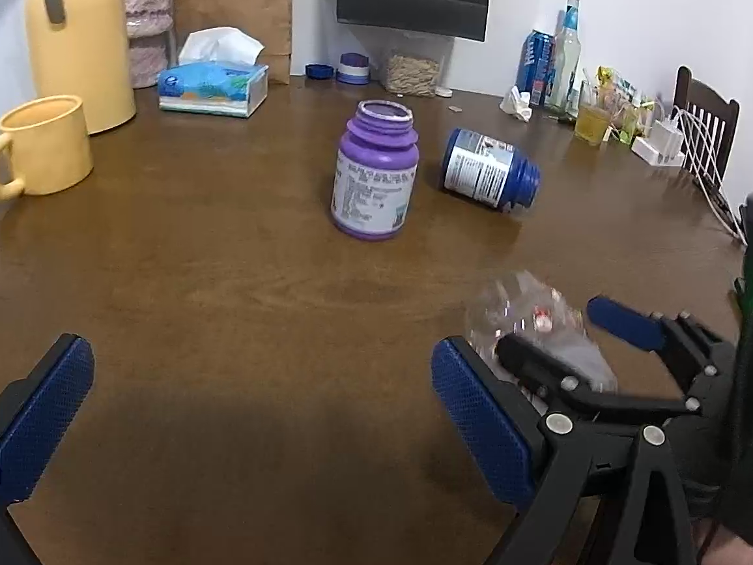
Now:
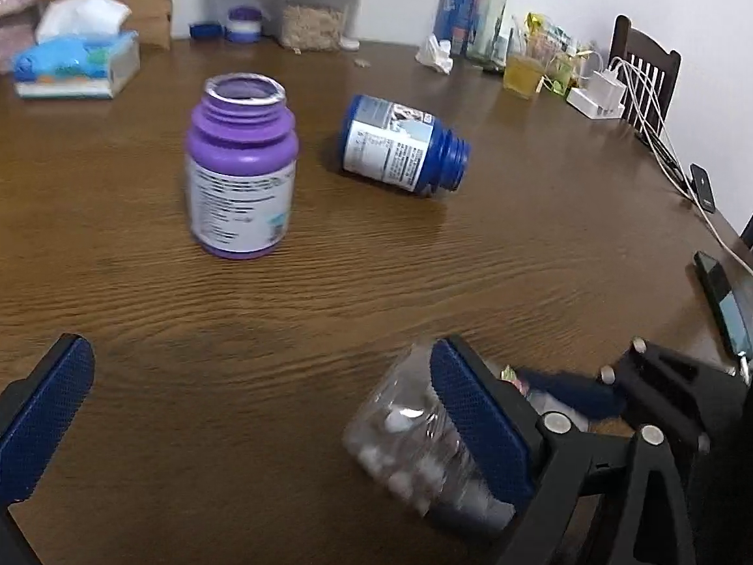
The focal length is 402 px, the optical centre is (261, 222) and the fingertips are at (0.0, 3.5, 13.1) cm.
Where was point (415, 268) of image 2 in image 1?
[498, 261]
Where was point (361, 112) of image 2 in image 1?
[460, 140]
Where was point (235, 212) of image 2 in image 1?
[373, 198]
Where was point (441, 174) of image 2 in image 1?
[518, 193]
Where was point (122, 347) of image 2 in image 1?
[280, 289]
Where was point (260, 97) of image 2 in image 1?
[396, 117]
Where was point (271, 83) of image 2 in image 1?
[402, 108]
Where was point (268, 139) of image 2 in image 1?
[400, 145]
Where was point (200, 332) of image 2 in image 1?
[341, 284]
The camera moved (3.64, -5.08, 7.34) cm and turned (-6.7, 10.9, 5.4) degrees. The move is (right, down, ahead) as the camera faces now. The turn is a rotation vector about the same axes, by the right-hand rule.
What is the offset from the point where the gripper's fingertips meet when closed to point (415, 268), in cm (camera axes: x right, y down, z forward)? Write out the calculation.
Match in image 1: (498, 261)
Lens distortion: large, but it mostly cancels out here
Without the rotation = (498, 261) rotated by (6.7, -10.9, -5.4) degrees = (404, 195)
Shift in y = 195 - 268 = -73 px
Pixels from centre = 195 - 222 = -27 px
Depth = (focal length × move down - pixels from centre × move ahead) / shift = (402 × (-5.08) - (-27) × 7.34) / (-73) = (-2042.16 - (-198.18)) / (-73) = -1843.98 / (-73) = 25.3 cm
Right of the camera ≈ 10.2 cm
Down from the camera ≈ 3.0 cm
From the fingertips = (right, down, depth) - fingertips = (10.2, 3.0, 25.3) - (0.0, 3.5, 13.1) = (10.2, -0.5, 12.2) cm
Is that point where the fingertips would close? no
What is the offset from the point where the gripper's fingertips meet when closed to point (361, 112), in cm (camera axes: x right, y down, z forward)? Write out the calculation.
Match in image 1: (460, 140)
Lens distortion: too large to triangulate
Estimated depth ≈ 28.4 cm
Right of the camera ≈ 7.4 cm
Down from the camera ≈ -8.1 cm
From the fingertips = (right, down, depth) - fingertips = (7.4, -8.1, 28.4) - (0.0, 3.5, 13.1) = (7.4, -11.6, 15.3) cm
Is that point where the fingertips would close? no
